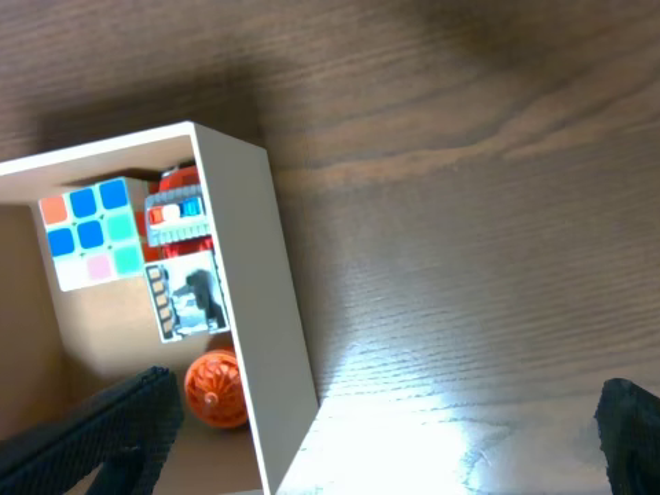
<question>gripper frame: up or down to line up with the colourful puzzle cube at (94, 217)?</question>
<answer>down</answer>
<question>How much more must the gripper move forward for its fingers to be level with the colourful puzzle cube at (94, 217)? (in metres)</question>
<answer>0.167 metres</answer>
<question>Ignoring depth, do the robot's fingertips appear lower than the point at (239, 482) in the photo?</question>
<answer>no</answer>
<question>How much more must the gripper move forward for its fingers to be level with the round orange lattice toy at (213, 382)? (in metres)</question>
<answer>0.148 metres</answer>
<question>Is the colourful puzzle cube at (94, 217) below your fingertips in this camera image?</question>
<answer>no</answer>
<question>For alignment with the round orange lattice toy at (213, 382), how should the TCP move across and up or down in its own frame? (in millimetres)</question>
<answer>left: 109 millimetres; down: 125 millimetres</answer>
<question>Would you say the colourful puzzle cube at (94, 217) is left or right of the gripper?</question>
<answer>left</answer>
